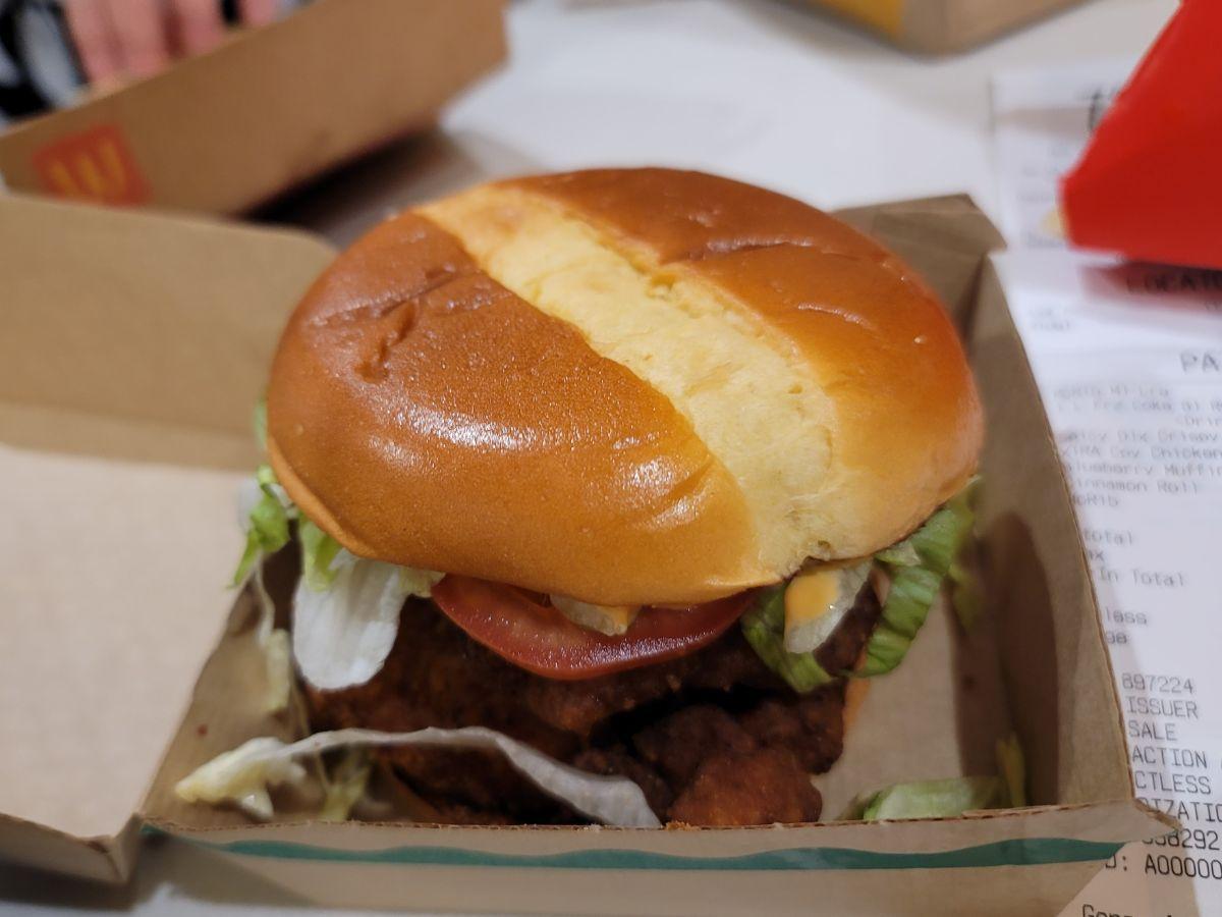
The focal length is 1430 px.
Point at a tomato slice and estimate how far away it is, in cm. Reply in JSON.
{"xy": [569, 641], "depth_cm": 22.1}
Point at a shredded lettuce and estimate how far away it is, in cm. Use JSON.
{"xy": [533, 763], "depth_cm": 23.0}
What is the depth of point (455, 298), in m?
0.23
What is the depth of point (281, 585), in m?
0.26
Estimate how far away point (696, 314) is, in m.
0.22
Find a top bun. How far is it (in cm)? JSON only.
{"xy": [619, 389], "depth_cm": 21.2}
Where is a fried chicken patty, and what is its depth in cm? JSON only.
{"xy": [609, 723], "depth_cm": 23.5}
